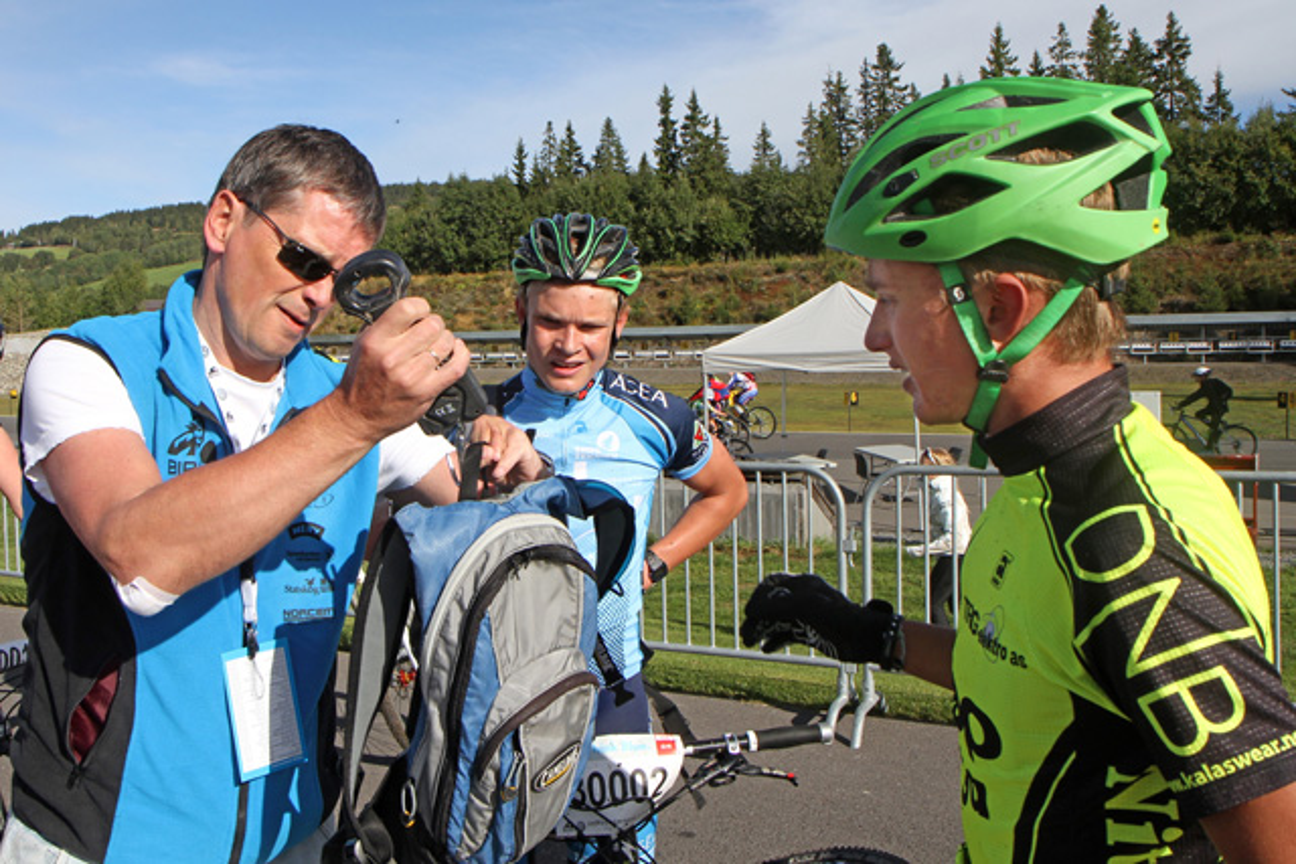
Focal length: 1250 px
The dark sunglasses on face @ (294, 251) or the race number bib @ (622, 784), which one's closer?
Answer:
The dark sunglasses on face.
The green helmet @ (1009, 197) or the black cycling glove @ (823, 622), which one's closer?
Answer:
The green helmet.
Check the length of the race number bib @ (622, 784). I need it in cm.
Answer:
17.3cm.
Let me check the distance from the green helmet @ (1009, 197) to the black cycling glove @ (823, 622). I need it in cm.
Answer:
49.2cm.
